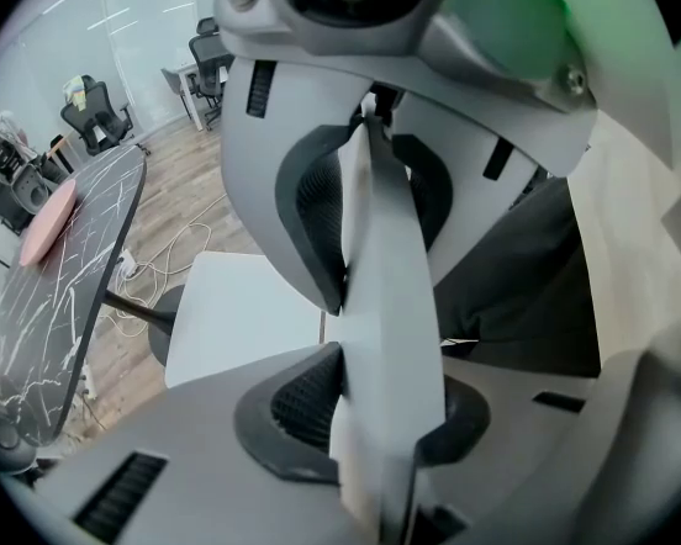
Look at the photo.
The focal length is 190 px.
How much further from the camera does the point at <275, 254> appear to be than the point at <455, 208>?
about 0.026 m

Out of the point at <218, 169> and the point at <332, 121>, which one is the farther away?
the point at <218, 169>

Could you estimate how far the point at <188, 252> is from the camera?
about 0.924 m

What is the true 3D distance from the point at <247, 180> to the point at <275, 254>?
about 0.037 m

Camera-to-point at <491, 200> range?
about 0.057 m

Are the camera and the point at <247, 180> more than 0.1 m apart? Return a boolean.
false

